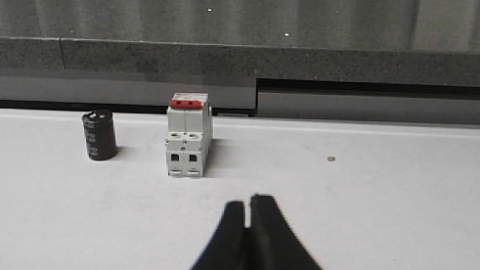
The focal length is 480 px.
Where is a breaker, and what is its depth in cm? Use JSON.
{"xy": [191, 129], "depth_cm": 47.1}
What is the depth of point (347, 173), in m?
0.485
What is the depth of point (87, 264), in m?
0.370
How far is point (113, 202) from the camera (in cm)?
44.2
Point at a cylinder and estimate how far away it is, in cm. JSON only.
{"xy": [99, 132], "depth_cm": 49.2}
